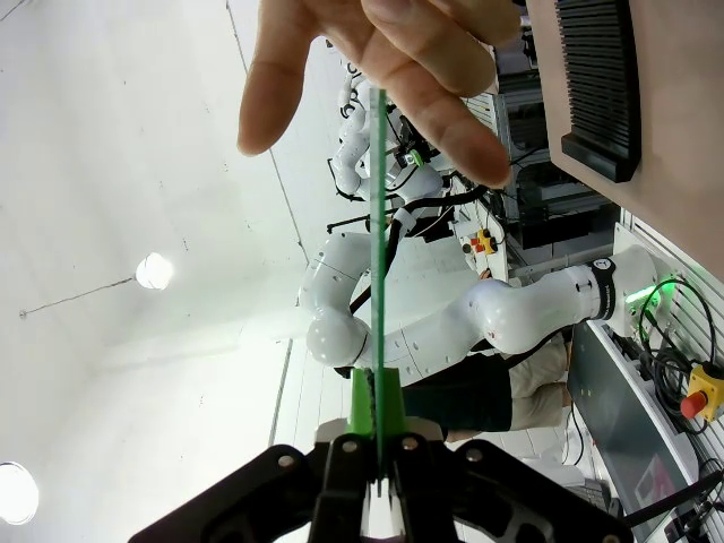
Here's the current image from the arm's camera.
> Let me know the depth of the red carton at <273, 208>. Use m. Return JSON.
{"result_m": null}
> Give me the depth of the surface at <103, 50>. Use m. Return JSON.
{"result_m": 3.51}
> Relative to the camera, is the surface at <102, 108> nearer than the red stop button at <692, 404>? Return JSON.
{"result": false}
